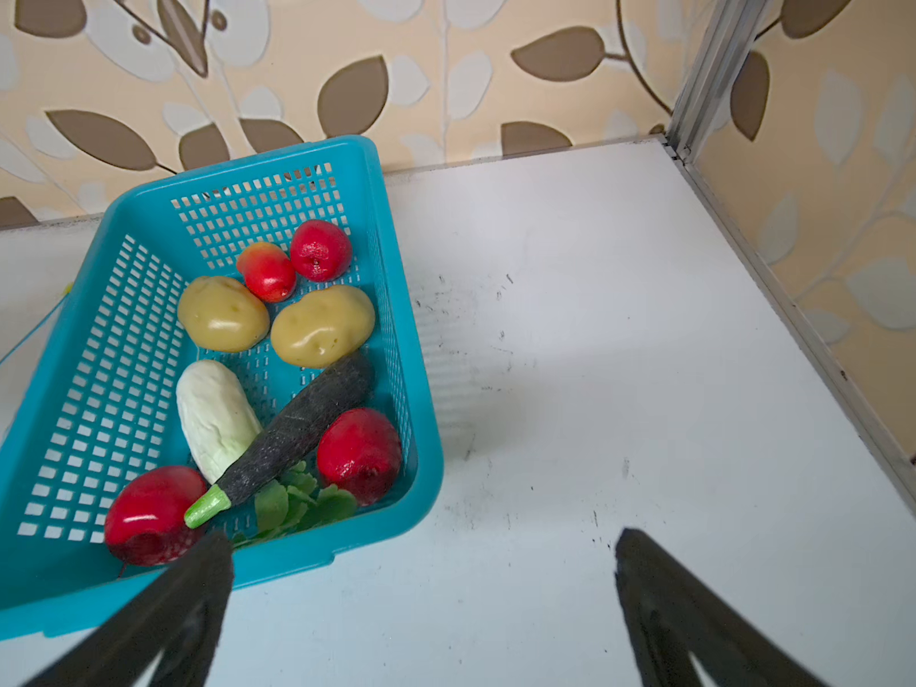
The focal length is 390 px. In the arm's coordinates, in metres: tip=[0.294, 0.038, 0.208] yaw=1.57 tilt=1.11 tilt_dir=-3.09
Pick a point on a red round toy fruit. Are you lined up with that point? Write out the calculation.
Red round toy fruit: pixel (359, 451)
Going straight down, the gripper lands at: (454, 610)
Offset right in the picture: about -0.055 m
Offset up in the picture: about 0.079 m
Picture right, in the arm's axes = (cos(yaw), sin(yaw)) = (cos(1.57), sin(1.57)) = (0.001, 1.000)
Picture up, in the arm's axes = (-sin(yaw), cos(yaw)) = (-1.000, 0.001)
Move = offset right * picture right + offset up * picture up = -0.055 * (0.001, 1.000) + 0.079 * (-1.000, 0.001) = (-0.079, -0.055) m
New position = tip + move = (0.294, 0.038) + (-0.079, -0.055) = (0.215, -0.017) m
Length of the move = sqrt((-0.079)^2 + (-0.055)^2) = 0.096 m
Lined up (within 0.02 m)? 0.096 >= 0.02, so no
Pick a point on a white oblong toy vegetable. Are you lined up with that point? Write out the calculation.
White oblong toy vegetable: pixel (222, 427)
Going straight down, the gripper lands at: (454, 610)
Offset right in the picture: about -0.165 m
Offset up in the picture: about 0.105 m
Picture right, in the arm's axes = (cos(yaw), sin(yaw)) = (cos(1.57), sin(1.57)) = (0.001, 1.000)
Picture up, in the arm's axes = (-sin(yaw), cos(yaw)) = (-1.000, 0.001)
Move = offset right * picture right + offset up * picture up = -0.165 * (0.001, 1.000) + 0.105 * (-1.000, 0.001) = (-0.105, -0.165) m
New position = tip + move = (0.294, 0.038) + (-0.105, -0.165) = (0.189, -0.127) m
Length of the move = sqrt((-0.105)^2 + (-0.165)^2) = 0.196 m
Lined up (within 0.02 m)? 0.196 >= 0.02, so no
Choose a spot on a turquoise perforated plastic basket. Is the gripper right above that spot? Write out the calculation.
Turquoise perforated plastic basket: pixel (96, 430)
Going straight down, the gripper lands at: (454, 610)
Offset right in the picture: about -0.252 m
Offset up in the picture: about 0.101 m
Picture right, in the arm's axes = (cos(yaw), sin(yaw)) = (cos(1.57), sin(1.57)) = (0.001, 1.000)
Picture up, in the arm's axes = (-sin(yaw), cos(yaw)) = (-1.000, 0.001)
Move = offset right * picture right + offset up * picture up = -0.252 * (0.001, 1.000) + 0.101 * (-1.000, 0.001) = (-0.101, -0.252) m
New position = tip + move = (0.294, 0.038) + (-0.101, -0.252) = (0.193, -0.214) m
Length of the move = sqrt((-0.101)^2 + (-0.252)^2) = 0.271 m
Lined up (within 0.02 m)? 0.271 >= 0.02, so no
